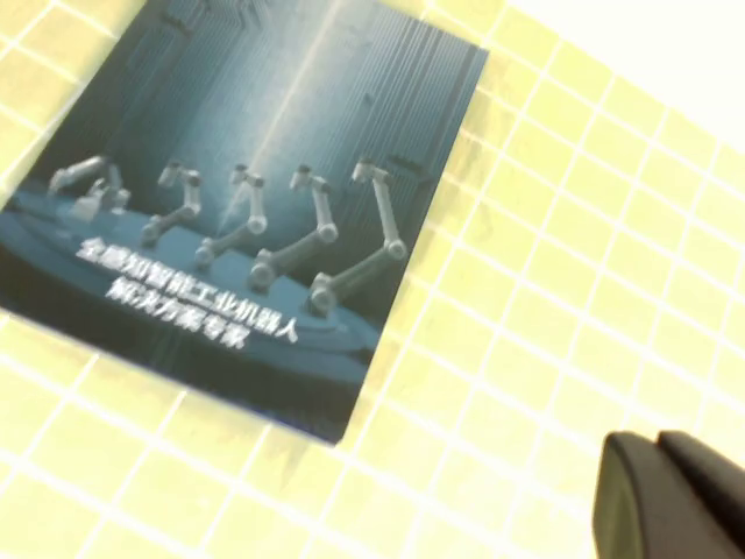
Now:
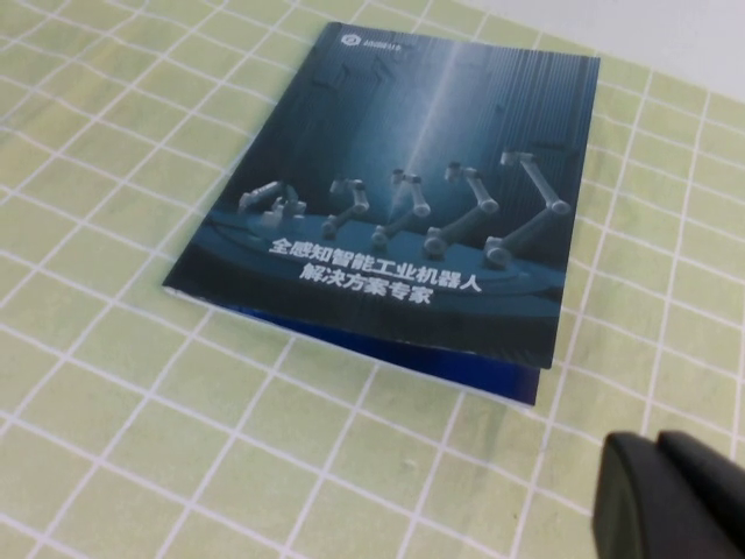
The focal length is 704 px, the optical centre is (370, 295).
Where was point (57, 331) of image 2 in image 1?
out of view
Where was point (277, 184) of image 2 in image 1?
[99, 161]
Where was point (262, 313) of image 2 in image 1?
[61, 334]
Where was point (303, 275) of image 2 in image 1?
[110, 293]
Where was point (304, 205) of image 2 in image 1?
[126, 196]
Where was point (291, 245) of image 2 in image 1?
[103, 249]
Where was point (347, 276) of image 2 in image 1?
[160, 300]
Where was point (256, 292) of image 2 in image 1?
[57, 309]
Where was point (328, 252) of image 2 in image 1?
[145, 265]
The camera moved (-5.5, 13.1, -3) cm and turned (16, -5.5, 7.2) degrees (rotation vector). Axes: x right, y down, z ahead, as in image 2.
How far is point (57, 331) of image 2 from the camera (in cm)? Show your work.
In image 1: out of view, so can't triangulate
Estimated depth ≈ 37.0 cm
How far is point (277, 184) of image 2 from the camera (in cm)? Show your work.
In image 1: (99, 161)
Lens distortion: small
Corrected for the turn = (99, 161) rotated by (-16, 5.5, -7.2) degrees = (174, 390)
Shift in y = 390 - 184 = 206 px
Pixels from centre = 390 - 295 = 95 px
Depth = (focal length × move down - pixels from centre × move ahead) / shift = (704 × 13.1 - 95 × (-3)) / 206 = (9222.4 - (-285)) / 206 = 9507.4 / 206 = 46.2 cm
